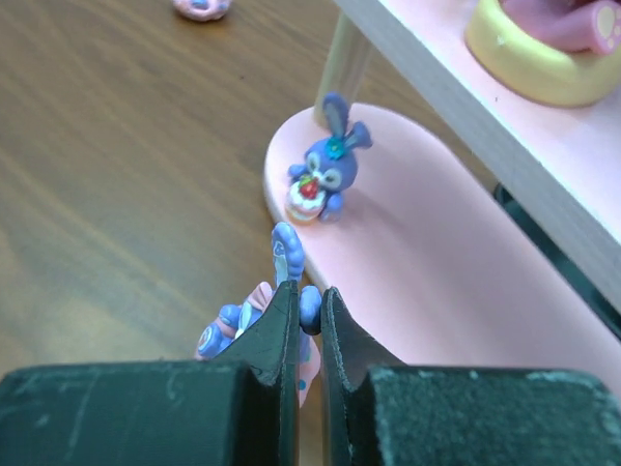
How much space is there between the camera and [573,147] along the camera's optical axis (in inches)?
4.90

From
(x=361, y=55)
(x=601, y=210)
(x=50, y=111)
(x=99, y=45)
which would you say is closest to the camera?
(x=601, y=210)

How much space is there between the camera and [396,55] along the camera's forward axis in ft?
0.491

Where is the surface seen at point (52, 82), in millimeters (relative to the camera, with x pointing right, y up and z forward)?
(-219, 128, 347)

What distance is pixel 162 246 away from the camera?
0.945 ft

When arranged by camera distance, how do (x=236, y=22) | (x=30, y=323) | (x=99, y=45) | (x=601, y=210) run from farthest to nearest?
(x=236, y=22), (x=99, y=45), (x=30, y=323), (x=601, y=210)

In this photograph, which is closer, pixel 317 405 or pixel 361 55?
pixel 317 405

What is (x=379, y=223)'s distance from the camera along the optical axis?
1.005 ft

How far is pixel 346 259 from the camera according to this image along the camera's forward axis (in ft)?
0.926

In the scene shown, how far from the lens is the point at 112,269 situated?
271 millimetres

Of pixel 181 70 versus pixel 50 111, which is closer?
pixel 50 111

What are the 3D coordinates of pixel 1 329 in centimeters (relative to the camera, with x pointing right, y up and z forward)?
(-18.1, -5.7, 23.6)

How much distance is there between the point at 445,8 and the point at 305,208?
0.483 ft

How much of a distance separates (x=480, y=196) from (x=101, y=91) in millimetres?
339

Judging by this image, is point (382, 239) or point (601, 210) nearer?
point (601, 210)

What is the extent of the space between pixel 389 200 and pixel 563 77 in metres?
0.197

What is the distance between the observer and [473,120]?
132mm

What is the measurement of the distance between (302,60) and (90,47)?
205 millimetres

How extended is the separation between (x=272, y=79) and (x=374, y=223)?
8.00 inches

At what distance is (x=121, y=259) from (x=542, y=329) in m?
0.299

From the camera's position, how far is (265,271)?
29.5 cm

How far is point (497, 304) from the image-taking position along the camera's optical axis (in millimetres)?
289

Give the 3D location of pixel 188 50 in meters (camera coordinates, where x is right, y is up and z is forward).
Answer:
(-0.122, 0.182, 0.409)
